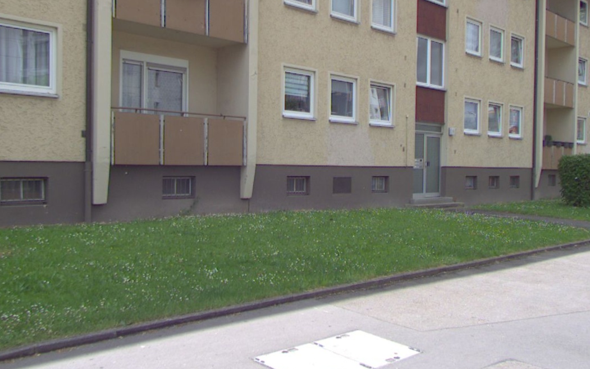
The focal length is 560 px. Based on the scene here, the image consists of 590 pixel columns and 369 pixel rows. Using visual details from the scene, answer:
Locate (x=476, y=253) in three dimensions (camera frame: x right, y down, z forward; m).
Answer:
(2.71, 0.99, 8.74)

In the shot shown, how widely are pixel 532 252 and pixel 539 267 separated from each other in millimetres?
1164

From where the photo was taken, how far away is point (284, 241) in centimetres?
851

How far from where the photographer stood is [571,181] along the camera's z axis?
803 inches

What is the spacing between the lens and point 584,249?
410 inches

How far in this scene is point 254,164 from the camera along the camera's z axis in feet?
42.9

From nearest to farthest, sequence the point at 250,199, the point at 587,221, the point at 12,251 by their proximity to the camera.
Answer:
1. the point at 12,251
2. the point at 250,199
3. the point at 587,221

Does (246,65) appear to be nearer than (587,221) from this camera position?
Yes

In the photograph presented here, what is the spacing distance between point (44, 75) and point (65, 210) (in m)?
2.45

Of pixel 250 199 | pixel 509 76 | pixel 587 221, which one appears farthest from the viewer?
pixel 509 76

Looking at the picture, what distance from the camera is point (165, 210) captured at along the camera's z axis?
11621mm

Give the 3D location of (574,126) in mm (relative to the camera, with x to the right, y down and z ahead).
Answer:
(12735, -2598, 26980)

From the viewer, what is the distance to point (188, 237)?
26.8 ft

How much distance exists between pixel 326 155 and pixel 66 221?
24.0ft

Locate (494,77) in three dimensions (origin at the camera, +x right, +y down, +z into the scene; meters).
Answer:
(7.37, -3.86, 21.56)

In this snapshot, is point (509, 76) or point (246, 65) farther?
point (509, 76)

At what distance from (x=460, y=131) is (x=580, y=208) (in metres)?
4.32

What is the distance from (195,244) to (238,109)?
5938 millimetres

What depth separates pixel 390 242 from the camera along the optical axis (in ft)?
30.0

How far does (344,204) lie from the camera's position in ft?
51.2

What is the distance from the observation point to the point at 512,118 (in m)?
22.7

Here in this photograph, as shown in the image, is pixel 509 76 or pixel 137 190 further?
pixel 509 76

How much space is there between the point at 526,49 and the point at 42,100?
19987 millimetres
